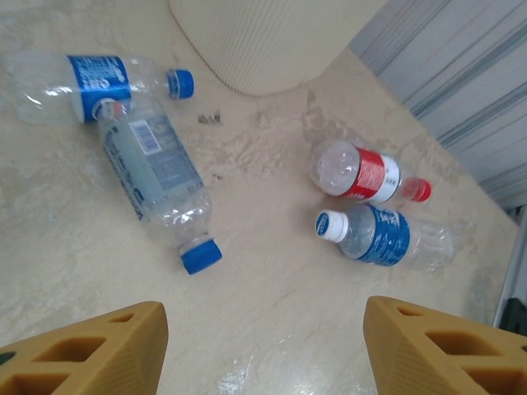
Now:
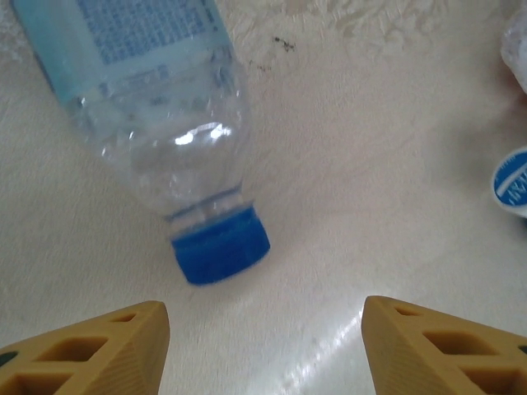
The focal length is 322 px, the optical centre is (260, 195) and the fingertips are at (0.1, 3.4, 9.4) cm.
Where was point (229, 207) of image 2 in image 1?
[203, 240]
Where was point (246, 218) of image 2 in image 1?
[210, 243]
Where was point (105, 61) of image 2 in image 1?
[164, 189]
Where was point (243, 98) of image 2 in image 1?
[208, 198]
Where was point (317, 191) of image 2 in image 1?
[240, 239]
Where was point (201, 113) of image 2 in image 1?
[195, 204]
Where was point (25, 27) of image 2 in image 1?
[129, 179]
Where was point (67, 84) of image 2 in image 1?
[150, 197]
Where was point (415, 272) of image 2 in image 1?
[291, 275]
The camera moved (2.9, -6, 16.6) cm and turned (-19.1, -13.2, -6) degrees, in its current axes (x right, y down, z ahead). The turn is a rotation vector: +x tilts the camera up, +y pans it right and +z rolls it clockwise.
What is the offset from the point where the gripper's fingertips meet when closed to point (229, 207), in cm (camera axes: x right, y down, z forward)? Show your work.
In image 1: (203, 240)
Lens distortion: small
Corrected for the turn = (203, 240) rotated by (19.1, 13.2, 6) degrees = (279, 129)
Disparity in y = 129 - 207 = -78 px
Pixels from centre = 129 - 195 = -66 px
Depth = (focal length * move down - pixels from centre * move ahead) / disparity = (322 * (-6) - (-66) * 16.6) / (-78) = (-1932 - (-1095.6)) / (-78) = -836.4 / (-78) = 10.7 cm
Right of the camera = (x - centre x) * depth / focal length = (229 - 260) * 10.7 / 322 = -1.0 cm
Down from the camera = (y - centre y) * depth / focal length = (207 - 195) * 10.7 / 322 = 0.4 cm
Offset = (right, down, depth) - fingertips = (-1.0, 0.4, 10.7) - (0.1, 3.4, 9.4) = (-1.1, -3.0, 1.3) cm
Between the fingers? no
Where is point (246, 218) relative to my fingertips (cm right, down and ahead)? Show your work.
In image 1: (210, 243)
Lens distortion: small
Corrected for the turn = (210, 243) rotated by (19.1, 13.2, 6) degrees = (286, 133)
Disparity in y = 133 - 218 = -85 px
Pixels from centre = 133 - 195 = -62 px
Depth = (focal length * move down - pixels from centre * move ahead) / disparity = (322 * (-6) - (-62) * 16.6) / (-85) = (-1932 - (-1029.2)) / (-85) = -902.8 / (-85) = 10.6 cm
Right of the camera = (x - centre x) * depth / focal length = (246 - 260) * 10.6 / 322 = -0.5 cm
Down from the camera = (y - centre y) * depth / focal length = (218 - 195) * 10.6 / 322 = 0.8 cm
Offset = (right, down, depth) - fingertips = (-0.5, 0.8, 10.6) - (0.1, 3.4, 9.4) = (-0.6, -2.6, 1.2) cm
Between the fingers? no
